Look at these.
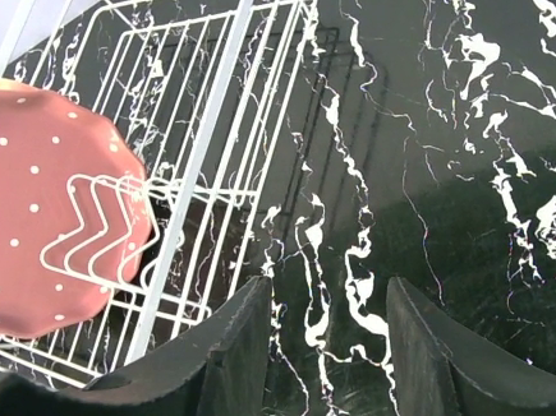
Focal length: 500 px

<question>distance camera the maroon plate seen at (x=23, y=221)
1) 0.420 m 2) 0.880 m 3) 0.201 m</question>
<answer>1</answer>
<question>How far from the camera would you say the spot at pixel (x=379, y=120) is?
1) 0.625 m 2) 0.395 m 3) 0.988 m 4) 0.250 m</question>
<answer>2</answer>
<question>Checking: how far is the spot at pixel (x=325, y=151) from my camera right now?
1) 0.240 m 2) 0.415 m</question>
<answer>2</answer>
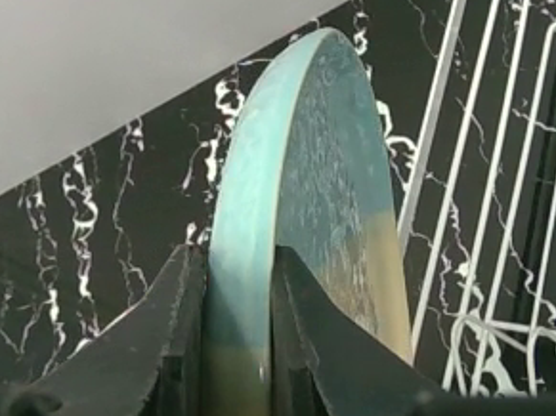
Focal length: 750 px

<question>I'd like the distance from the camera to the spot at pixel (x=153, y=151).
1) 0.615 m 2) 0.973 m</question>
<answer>1</answer>
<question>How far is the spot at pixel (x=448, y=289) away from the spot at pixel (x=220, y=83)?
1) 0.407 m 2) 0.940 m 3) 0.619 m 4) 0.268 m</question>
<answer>4</answer>
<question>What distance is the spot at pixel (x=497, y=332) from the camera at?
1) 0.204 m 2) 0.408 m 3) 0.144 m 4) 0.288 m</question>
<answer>2</answer>
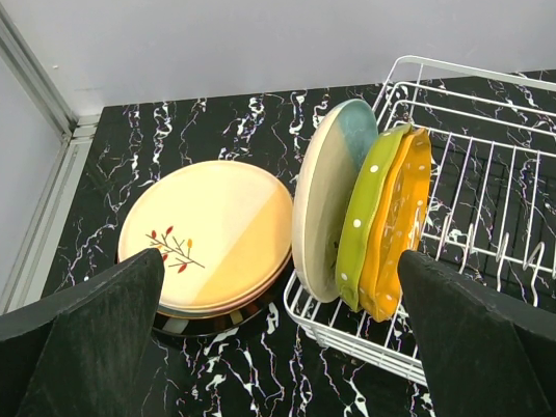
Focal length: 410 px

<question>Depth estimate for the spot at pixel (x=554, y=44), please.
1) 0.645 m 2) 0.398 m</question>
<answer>1</answer>
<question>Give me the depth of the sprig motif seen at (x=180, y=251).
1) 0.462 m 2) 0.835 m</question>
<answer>1</answer>
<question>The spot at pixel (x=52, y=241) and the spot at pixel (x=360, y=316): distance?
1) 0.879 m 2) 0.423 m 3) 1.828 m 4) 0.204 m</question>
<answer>2</answer>
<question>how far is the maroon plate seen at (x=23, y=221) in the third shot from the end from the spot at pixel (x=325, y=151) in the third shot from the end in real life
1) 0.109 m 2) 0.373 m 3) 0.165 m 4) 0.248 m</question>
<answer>4</answer>
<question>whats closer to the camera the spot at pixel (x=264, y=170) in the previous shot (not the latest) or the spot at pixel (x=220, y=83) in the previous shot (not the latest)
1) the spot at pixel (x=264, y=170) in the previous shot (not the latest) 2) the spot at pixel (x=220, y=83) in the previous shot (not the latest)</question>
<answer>1</answer>
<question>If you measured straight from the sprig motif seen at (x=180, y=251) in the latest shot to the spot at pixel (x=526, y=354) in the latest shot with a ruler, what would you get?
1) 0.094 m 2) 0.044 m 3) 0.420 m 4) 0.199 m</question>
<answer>3</answer>
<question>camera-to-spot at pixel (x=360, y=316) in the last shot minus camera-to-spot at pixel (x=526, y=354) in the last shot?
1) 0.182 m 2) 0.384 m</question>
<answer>2</answer>
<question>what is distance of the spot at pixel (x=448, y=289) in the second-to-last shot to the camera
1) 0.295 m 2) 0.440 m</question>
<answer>2</answer>
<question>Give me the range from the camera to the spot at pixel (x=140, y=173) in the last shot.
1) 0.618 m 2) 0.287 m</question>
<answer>1</answer>
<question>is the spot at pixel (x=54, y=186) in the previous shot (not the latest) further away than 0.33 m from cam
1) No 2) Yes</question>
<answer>2</answer>
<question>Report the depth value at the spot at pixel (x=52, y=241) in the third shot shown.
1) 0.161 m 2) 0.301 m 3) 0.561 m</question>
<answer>3</answer>
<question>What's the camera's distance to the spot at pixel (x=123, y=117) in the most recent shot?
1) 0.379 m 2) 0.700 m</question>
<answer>2</answer>
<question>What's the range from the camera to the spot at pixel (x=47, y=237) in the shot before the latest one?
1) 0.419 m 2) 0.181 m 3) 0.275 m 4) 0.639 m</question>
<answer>4</answer>
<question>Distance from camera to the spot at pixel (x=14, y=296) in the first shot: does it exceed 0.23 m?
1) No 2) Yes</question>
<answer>2</answer>
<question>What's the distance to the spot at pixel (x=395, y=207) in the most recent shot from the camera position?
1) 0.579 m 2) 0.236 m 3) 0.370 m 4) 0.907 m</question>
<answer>3</answer>
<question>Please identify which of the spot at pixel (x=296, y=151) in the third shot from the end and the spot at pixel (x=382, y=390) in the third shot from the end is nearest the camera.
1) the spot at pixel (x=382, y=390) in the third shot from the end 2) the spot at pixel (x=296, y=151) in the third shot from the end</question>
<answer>1</answer>
